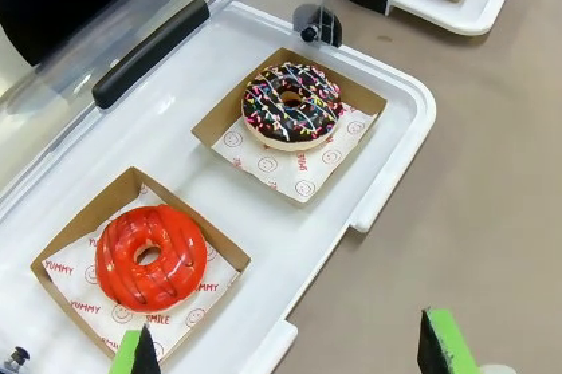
<question>The sprinkled donut at pixel (293, 110) — how wide is it in reality?
A) 2.0 cm
B) 4.2 cm
C) 9.1 cm
D) 19.5 cm</question>
<answer>C</answer>
<question>How much distance separates the camera from the red-glazed donut at pixel (152, 287)?
A) 54.0 cm
B) 81.3 cm
C) 35.9 cm</question>
<answer>C</answer>
<question>how far the sprinkled donut at pixel (293, 110) from the red-glazed donut at pixel (152, 287)
A) 41.0 cm
B) 83.3 cm
C) 10.0 cm
D) 20.2 cm</question>
<answer>D</answer>
